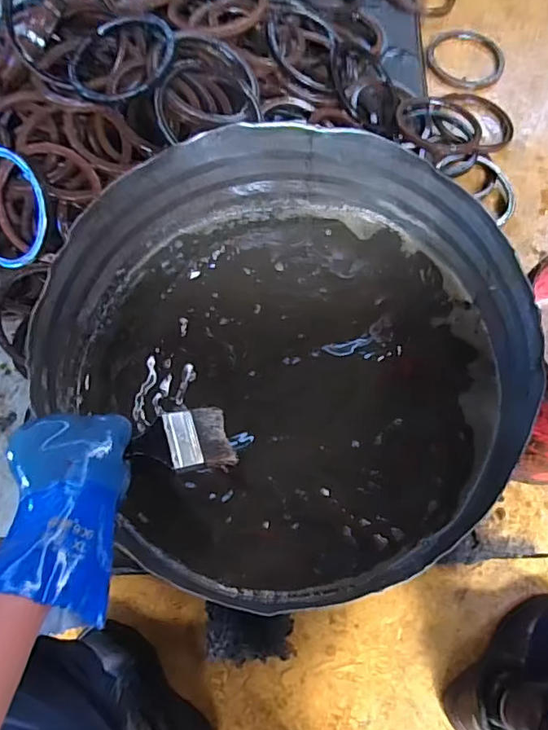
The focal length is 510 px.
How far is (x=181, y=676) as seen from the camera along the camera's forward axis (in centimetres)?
78.6

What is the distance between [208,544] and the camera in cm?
59.4

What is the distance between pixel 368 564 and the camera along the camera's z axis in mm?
582

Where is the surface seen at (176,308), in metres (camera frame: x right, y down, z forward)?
(-0.133, -0.076, 0.736)

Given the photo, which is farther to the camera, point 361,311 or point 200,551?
point 361,311

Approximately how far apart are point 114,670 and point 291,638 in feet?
0.877

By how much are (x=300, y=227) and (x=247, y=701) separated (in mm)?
735

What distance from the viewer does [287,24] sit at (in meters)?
1.169

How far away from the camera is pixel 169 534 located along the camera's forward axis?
0.603 m

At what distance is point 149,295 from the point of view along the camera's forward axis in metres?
0.741

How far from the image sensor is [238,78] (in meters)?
1.047

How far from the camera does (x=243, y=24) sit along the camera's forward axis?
109.8cm

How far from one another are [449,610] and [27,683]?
63.3 centimetres

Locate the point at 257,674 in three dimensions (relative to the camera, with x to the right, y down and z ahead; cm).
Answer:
(-2.6, 49.2, 77.5)

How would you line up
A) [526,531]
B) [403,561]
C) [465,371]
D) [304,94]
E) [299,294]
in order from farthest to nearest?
[304,94] > [526,531] > [299,294] > [465,371] > [403,561]

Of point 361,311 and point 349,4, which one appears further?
point 349,4

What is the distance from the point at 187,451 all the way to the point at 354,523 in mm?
222

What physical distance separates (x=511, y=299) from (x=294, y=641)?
61.0 centimetres

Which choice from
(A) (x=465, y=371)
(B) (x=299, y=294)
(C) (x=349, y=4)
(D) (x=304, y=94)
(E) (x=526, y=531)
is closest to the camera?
(A) (x=465, y=371)

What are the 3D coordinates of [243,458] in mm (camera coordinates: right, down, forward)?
(-37, 119, 641)

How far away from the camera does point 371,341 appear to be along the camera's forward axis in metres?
0.695

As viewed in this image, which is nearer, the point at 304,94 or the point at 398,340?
the point at 398,340

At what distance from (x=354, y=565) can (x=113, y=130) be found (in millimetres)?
865
